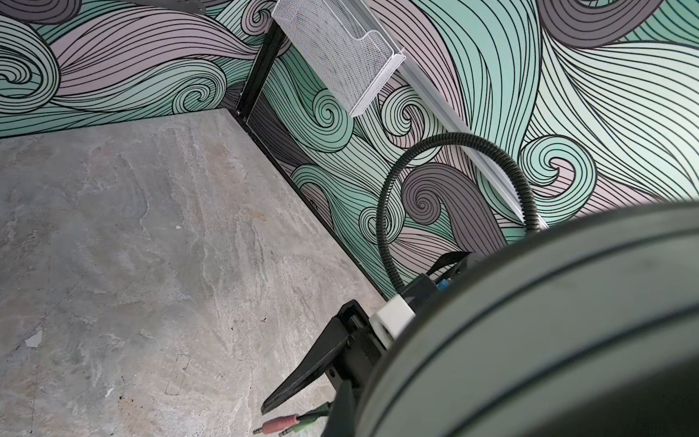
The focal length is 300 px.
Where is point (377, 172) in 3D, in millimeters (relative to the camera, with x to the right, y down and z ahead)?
(74, -110, 785)

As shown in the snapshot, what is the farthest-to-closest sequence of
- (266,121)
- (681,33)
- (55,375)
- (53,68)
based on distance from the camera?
1. (266,121)
2. (53,68)
3. (681,33)
4. (55,375)

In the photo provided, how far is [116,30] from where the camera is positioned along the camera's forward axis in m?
0.539

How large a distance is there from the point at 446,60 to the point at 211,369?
0.694 meters

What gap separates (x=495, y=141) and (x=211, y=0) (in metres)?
0.632

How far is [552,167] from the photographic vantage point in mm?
581

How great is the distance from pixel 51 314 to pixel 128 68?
433mm

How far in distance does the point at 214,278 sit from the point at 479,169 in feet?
1.872

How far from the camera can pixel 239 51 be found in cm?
76.2

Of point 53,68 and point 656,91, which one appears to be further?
point 53,68

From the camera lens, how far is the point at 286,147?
2.975 feet

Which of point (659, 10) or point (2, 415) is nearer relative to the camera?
point (2, 415)

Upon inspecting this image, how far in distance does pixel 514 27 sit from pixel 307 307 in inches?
25.68

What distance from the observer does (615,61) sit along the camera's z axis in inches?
19.22

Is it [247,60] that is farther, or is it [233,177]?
[247,60]

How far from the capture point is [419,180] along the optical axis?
0.732 metres

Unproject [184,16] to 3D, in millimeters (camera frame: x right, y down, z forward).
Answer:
(-320, -367, 603)

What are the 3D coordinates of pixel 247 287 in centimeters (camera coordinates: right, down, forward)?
(-20.7, 13.1, 61.4)

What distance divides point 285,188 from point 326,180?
0.394 feet

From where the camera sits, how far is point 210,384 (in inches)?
19.29

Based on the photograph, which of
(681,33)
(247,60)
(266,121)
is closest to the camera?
(681,33)

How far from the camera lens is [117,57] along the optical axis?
0.572 m

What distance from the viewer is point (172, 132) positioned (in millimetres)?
713
